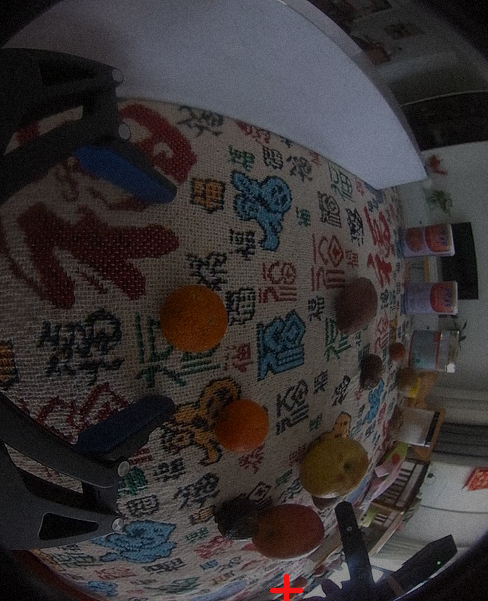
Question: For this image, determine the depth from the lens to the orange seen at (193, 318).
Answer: About 0.097 m from the camera.

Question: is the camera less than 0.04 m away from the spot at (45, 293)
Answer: nope

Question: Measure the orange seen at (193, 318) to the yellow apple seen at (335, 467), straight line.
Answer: 0.180 m

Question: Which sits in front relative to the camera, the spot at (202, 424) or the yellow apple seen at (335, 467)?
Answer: Pretty sure it's the spot at (202, 424).

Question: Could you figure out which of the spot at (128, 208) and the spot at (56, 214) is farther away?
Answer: I think the spot at (128, 208).

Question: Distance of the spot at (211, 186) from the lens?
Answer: Its depth is about 0.128 m.

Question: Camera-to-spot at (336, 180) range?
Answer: The camera is 0.222 m from the spot at (336, 180).

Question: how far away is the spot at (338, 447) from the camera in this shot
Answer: Its depth is about 0.168 m.

